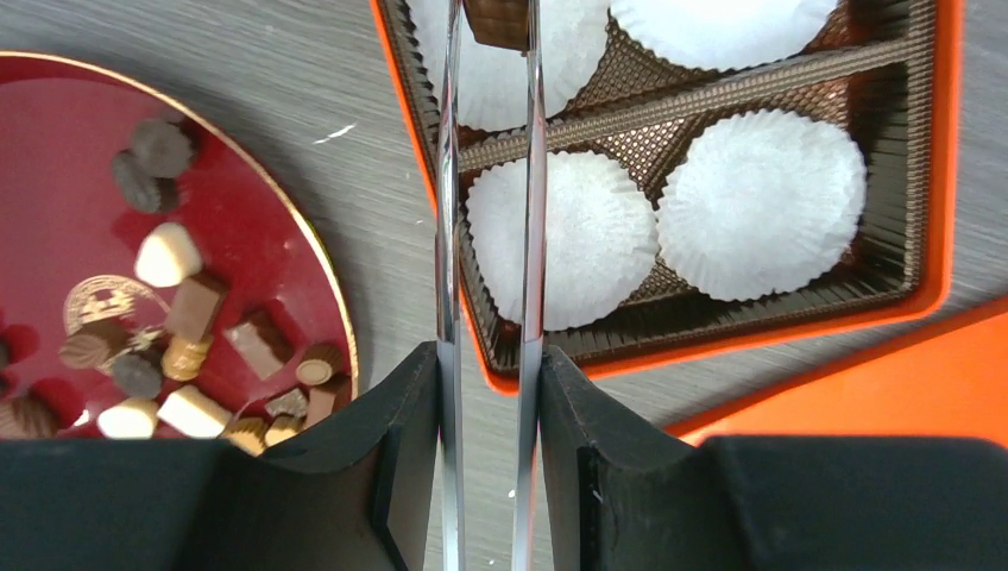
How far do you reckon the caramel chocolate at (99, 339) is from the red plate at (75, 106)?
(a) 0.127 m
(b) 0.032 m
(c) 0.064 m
(a)
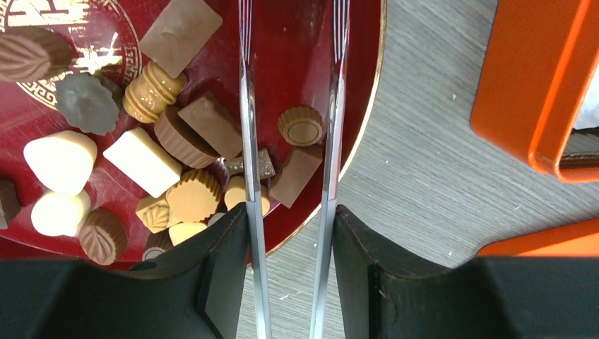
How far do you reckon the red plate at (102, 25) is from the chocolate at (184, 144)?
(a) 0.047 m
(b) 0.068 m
(b)
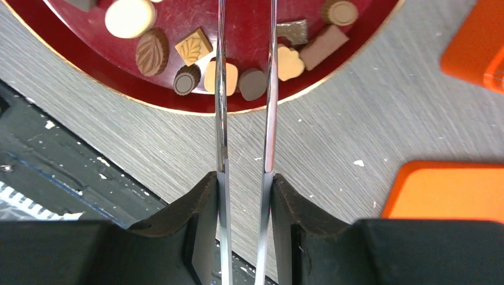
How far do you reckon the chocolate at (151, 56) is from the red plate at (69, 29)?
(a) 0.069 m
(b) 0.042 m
(a)
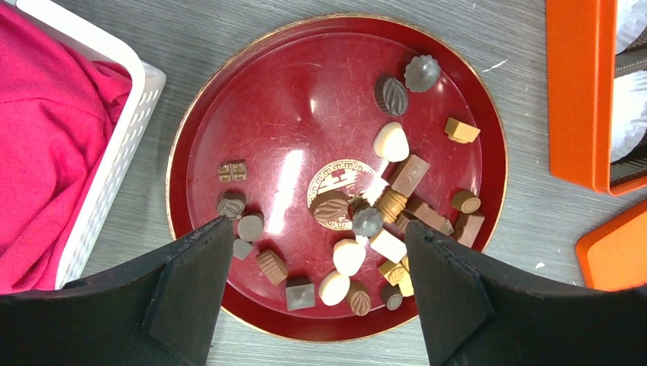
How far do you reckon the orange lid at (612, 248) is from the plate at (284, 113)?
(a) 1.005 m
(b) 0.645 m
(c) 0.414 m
(c)
